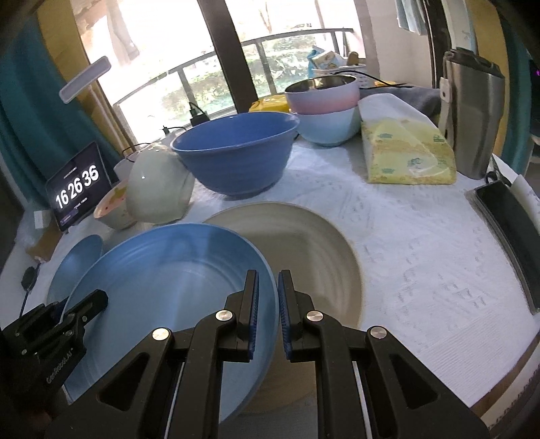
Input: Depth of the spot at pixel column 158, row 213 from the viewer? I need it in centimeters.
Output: Roughly 24.4 centimeters
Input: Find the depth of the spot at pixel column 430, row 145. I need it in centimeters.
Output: Roughly 17.7 centimeters
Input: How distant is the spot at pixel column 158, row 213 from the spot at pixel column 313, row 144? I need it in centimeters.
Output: Roughly 26.8 centimeters
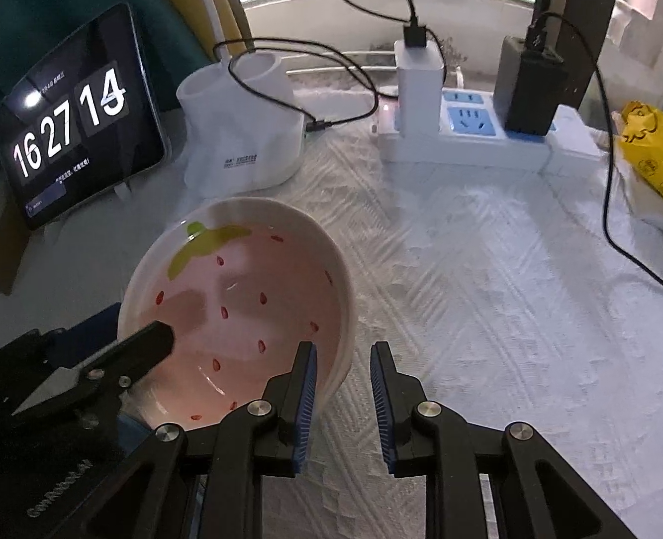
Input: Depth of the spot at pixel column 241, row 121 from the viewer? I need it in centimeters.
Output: Roughly 20.7 centimeters
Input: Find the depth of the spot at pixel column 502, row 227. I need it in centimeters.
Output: Roughly 18.0 centimeters
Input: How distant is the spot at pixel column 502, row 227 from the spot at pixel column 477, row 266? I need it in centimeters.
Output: Roughly 3.6 centimeters
